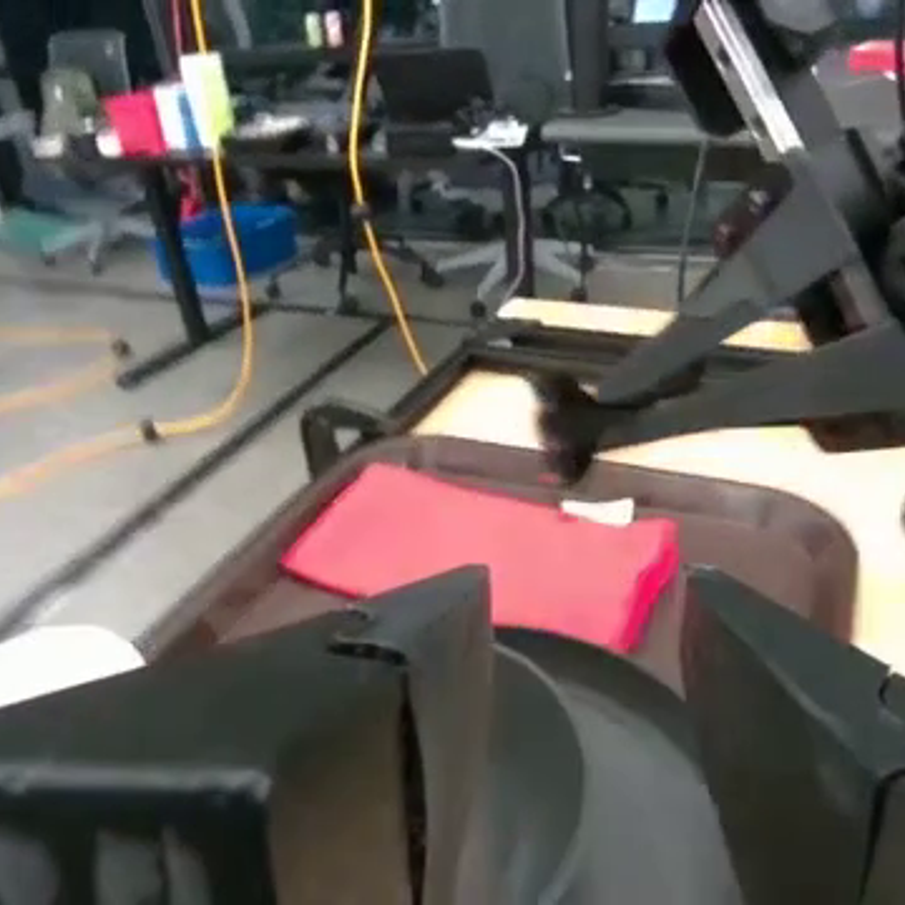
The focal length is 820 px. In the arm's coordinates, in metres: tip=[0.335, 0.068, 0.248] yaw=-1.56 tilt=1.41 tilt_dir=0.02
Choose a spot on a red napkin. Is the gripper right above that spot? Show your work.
Red napkin: at (408, 526)
Spot straight below the gripper: below the image
Offset right in the image ≈ -0.072 m
Offset up in the image ≈ 0.368 m
Image right, in the arm's axes = (cos(yaw), sin(yaw)) = (cos(-1.56), sin(-1.56)) = (0.011, -1.000)
Image up, in the arm's axes = (-sin(yaw), cos(yaw)) = (1.000, 0.011)
Move = offset right × image right + offset up × image up = -0.072 × (0.011, -1.000) + 0.368 × (1.000, 0.011) = (0.367, 0.076) m
Goal = tip + move = (0.335, 0.068) + (0.367, 0.076) = (0.702, 0.144) m
Distance to move = √(0.367² + 0.076²) = 0.375 m
Lined up (within 0.02 m)? 0.375 ≥ 0.02, so no
